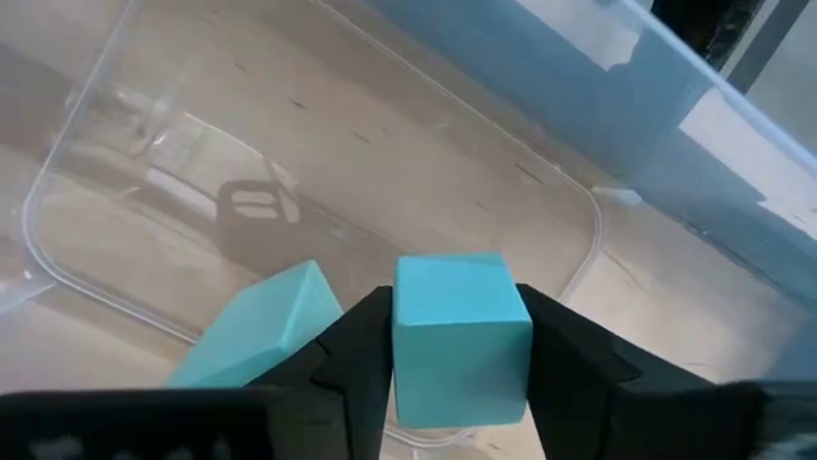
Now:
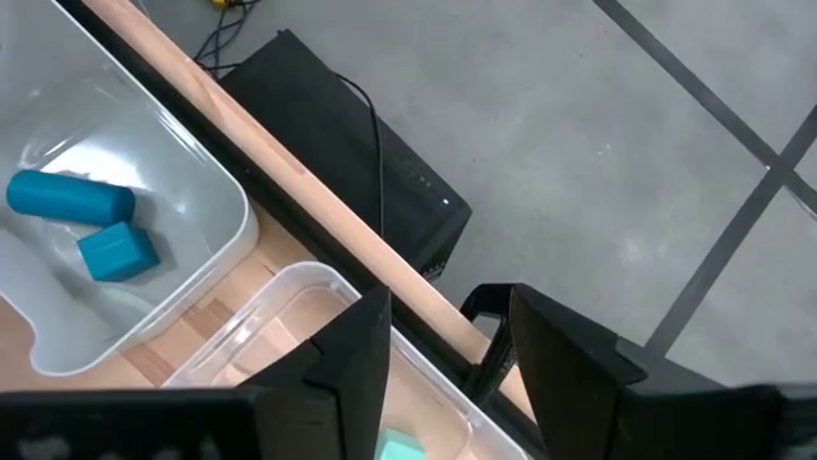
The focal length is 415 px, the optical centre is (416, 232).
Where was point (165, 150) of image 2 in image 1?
out of view
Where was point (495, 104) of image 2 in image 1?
out of view
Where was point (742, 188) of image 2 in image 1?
out of view
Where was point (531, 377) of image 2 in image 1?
on the gripper
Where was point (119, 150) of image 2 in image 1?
out of view
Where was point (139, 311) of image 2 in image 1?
out of view
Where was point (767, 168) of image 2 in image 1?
out of view
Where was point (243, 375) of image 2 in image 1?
[95, 191]
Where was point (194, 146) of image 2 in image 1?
out of view
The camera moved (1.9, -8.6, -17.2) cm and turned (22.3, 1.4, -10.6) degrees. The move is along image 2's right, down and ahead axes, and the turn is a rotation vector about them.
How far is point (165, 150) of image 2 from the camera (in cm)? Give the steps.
In image 1: out of view, so can't triangulate
Estimated depth ≈ 31.7 cm
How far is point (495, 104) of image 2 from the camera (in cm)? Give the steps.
In image 1: out of view, so can't triangulate
Estimated depth ≈ 133.7 cm
